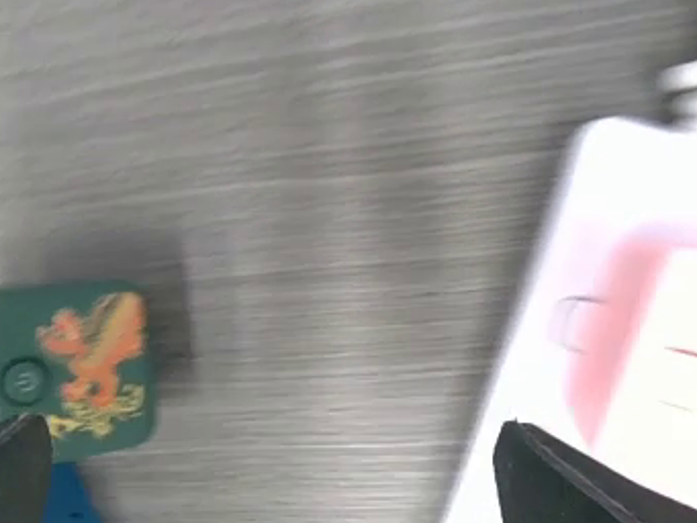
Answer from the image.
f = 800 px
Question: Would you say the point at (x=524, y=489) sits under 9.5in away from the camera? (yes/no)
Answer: yes

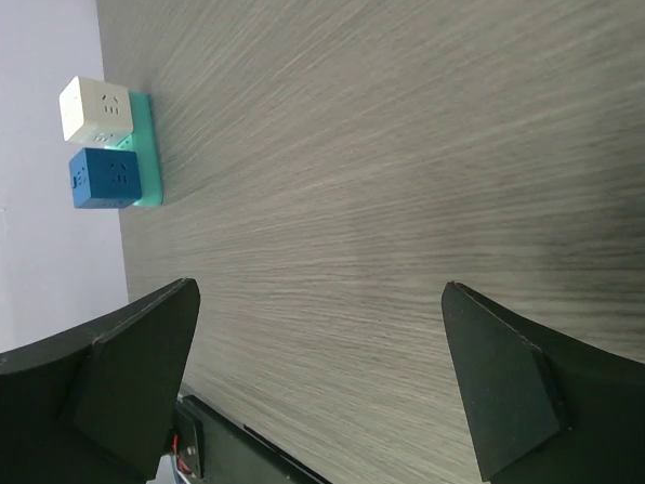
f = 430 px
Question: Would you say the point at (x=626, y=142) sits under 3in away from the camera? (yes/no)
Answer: no

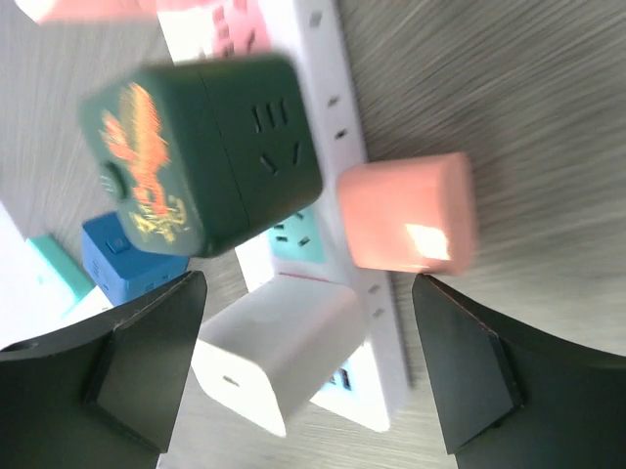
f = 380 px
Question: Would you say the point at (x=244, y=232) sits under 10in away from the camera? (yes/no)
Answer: yes

